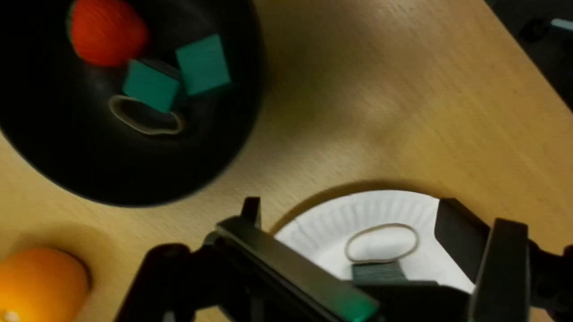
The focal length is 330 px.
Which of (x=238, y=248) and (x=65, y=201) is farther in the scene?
(x=65, y=201)

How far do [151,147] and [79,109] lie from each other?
56 millimetres

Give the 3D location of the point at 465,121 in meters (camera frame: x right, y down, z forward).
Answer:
(0.132, -0.031, 0.244)

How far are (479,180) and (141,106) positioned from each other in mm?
267

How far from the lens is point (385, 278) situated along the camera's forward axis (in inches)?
10.30

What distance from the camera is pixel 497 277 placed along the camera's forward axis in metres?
0.09

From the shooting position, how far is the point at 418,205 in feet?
0.84

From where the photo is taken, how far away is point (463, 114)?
9.57 inches

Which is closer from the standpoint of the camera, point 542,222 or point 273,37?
point 273,37

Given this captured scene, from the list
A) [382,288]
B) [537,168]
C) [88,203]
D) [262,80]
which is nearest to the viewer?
[382,288]

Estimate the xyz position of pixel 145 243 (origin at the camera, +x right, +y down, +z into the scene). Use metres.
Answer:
(-0.126, 0.071, 0.291)

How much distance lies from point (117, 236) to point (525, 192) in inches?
13.38

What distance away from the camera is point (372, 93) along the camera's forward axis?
0.24m

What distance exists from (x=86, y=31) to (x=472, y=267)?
242mm

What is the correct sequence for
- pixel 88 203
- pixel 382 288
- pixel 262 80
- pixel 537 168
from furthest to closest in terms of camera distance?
pixel 88 203, pixel 537 168, pixel 262 80, pixel 382 288

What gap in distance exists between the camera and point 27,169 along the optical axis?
278 mm

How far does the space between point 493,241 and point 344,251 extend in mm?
175

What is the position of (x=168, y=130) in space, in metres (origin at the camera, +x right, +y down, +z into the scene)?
(-0.091, -0.025, 0.251)

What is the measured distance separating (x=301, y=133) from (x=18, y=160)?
239 millimetres

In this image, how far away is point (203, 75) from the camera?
21.3 centimetres

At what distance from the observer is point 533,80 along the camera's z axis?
0.764 feet

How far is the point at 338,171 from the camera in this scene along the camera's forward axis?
0.858 ft

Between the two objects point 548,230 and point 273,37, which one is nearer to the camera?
point 273,37
